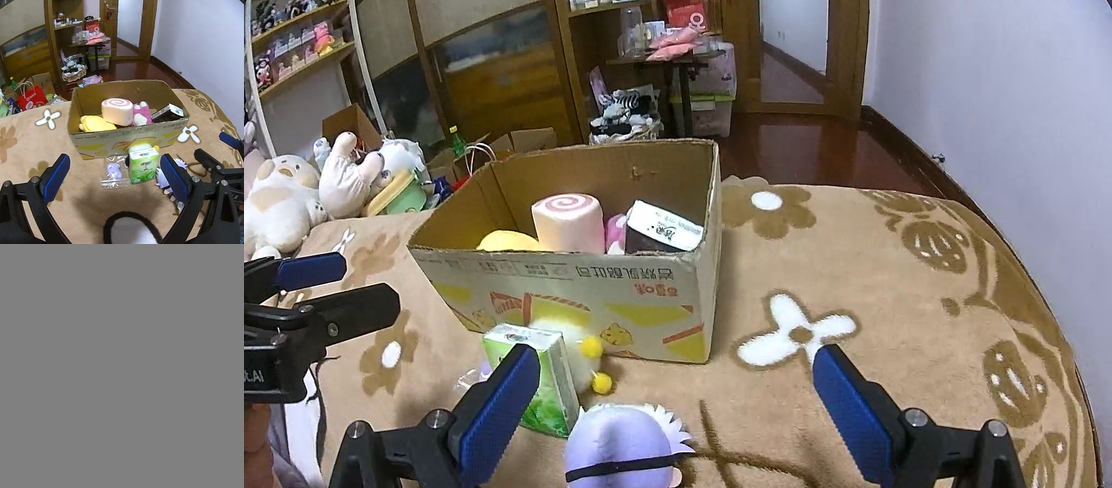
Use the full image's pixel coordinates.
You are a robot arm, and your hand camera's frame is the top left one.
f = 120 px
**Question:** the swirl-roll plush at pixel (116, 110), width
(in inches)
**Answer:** In reality, the swirl-roll plush at pixel (116, 110) is 3 inches wide.

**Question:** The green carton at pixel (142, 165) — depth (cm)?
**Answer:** From the lens, the green carton at pixel (142, 165) is about 19 centimetres away.

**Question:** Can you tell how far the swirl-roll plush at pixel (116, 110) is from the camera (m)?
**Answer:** The swirl-roll plush at pixel (116, 110) lies at roughly 0.27 metres from the camera.

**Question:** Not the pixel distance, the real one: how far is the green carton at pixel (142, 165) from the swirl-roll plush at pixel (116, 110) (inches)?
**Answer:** A string stretched from the green carton at pixel (142, 165) to the swirl-roll plush at pixel (116, 110) would measure 5 inches.

